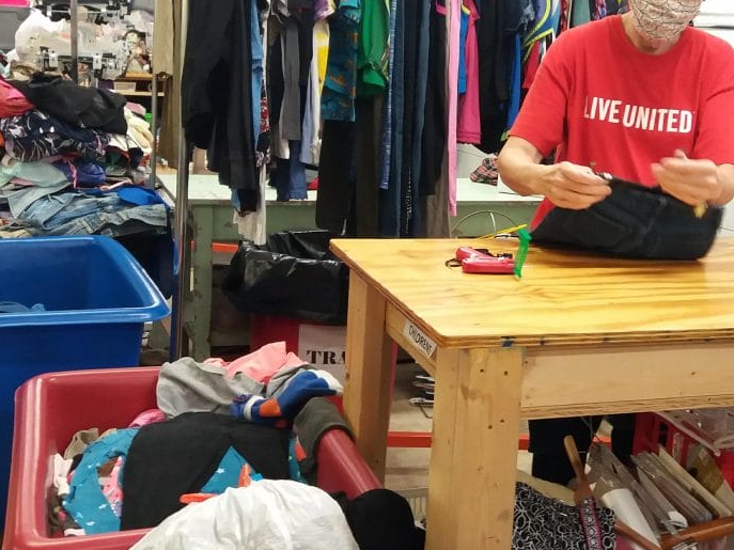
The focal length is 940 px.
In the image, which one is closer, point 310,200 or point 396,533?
point 396,533

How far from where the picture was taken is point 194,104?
3.01 m

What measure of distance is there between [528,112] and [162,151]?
7.14 feet

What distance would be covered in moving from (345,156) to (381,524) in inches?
76.9

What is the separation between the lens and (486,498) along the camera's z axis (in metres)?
1.35

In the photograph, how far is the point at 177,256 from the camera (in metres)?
3.47

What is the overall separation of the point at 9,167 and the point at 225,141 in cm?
97

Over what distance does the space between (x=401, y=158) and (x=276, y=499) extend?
1.99m

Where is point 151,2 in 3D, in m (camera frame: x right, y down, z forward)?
(-1.12, -1.43, 5.06)

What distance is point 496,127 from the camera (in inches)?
135

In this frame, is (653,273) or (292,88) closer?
(653,273)

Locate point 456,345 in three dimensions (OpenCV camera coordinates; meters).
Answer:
(0.12, 0.09, 1.26)

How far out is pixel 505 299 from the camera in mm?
1470

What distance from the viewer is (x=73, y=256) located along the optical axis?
3007 mm

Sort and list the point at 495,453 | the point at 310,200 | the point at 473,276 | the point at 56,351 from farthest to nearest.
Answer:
the point at 310,200, the point at 56,351, the point at 473,276, the point at 495,453

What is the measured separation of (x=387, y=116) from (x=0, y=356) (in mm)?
1431

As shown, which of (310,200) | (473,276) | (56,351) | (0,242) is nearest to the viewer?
(473,276)

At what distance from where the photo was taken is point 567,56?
1.85m

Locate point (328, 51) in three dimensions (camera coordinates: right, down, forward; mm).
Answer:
(-123, -731, 3102)

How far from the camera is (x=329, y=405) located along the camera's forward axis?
1.95 metres

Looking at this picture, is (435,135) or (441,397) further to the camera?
(435,135)

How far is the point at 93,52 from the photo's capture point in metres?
4.32

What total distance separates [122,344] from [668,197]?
1.39 metres
